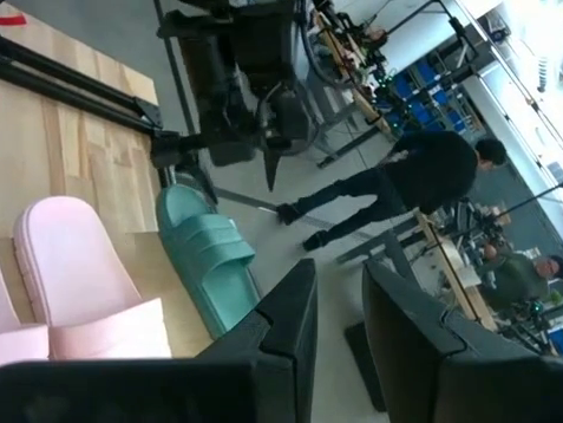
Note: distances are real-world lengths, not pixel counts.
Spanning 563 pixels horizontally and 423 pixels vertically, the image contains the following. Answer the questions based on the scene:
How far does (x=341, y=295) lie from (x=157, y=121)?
8.446ft

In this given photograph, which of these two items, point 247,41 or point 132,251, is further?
point 132,251

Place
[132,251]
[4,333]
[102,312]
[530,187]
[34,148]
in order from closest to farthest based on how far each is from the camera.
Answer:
1. [4,333]
2. [102,312]
3. [132,251]
4. [34,148]
5. [530,187]

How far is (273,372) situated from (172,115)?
9.090 feet

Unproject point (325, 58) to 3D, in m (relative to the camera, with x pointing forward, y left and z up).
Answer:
(3.591, -0.416, 1.441)

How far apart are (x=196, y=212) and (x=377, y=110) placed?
321.8 cm

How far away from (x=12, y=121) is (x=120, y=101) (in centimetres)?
23.4

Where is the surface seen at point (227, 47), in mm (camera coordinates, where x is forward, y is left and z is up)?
(397, 55, 167)

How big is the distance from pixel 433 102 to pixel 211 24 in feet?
15.538

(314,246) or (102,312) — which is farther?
(314,246)

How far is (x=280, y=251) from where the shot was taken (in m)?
2.783

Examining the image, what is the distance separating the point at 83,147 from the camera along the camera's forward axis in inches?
27.07

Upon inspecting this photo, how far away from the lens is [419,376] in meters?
0.066

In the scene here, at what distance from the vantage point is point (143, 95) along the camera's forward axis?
892 millimetres

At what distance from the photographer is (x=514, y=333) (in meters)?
2.910

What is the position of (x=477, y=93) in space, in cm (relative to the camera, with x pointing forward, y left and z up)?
(466.0, -248.0, 148.7)

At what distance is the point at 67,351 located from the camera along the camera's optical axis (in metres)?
0.306

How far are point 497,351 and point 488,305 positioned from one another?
3490 millimetres

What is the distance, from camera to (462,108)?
4.718 metres

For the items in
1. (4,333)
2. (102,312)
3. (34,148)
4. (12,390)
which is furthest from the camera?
(34,148)

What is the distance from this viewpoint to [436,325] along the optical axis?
2.62 inches

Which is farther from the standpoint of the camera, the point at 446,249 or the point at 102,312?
the point at 446,249

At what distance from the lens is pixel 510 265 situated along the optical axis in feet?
9.829
